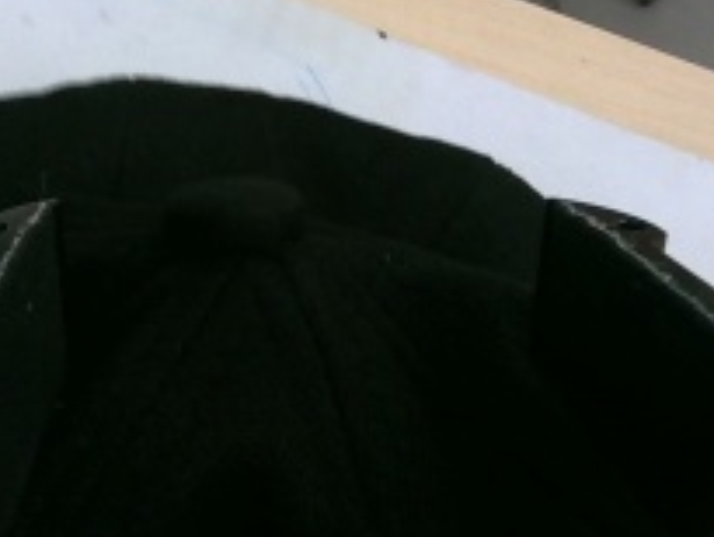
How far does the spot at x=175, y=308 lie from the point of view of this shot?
14.4cm
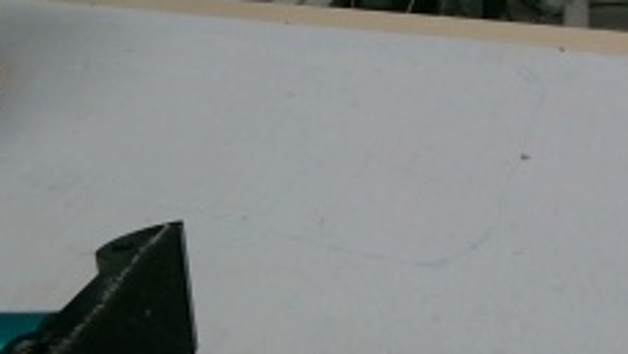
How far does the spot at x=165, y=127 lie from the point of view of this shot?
36.6cm
